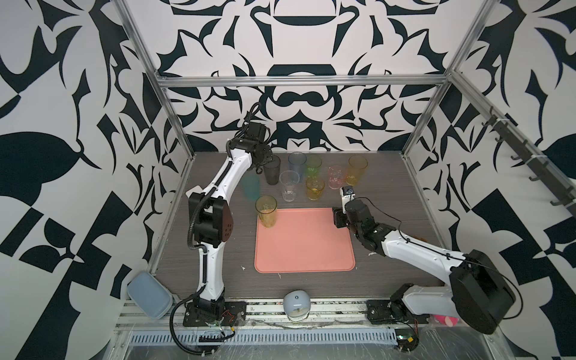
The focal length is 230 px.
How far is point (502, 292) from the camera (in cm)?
44.2
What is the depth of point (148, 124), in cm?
92.6
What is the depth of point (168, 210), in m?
1.07
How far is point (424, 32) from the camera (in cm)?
83.6
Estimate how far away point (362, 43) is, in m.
0.87
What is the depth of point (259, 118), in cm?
113.6
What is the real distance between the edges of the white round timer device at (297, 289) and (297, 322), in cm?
11.4
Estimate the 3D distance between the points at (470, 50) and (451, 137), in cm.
32.4
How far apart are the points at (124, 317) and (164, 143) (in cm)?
68.8
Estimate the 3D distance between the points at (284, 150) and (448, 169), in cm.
78.2
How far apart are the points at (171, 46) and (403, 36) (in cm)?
87.3
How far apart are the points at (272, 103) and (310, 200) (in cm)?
48.8
